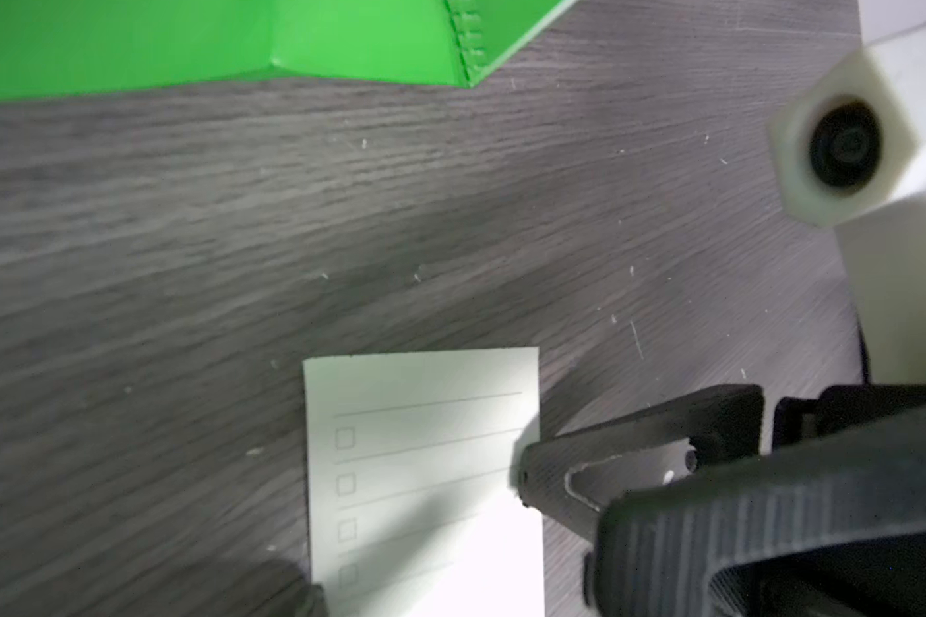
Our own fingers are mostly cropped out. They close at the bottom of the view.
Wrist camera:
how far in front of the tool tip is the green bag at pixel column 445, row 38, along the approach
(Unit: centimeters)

Around 6.3 centimeters.

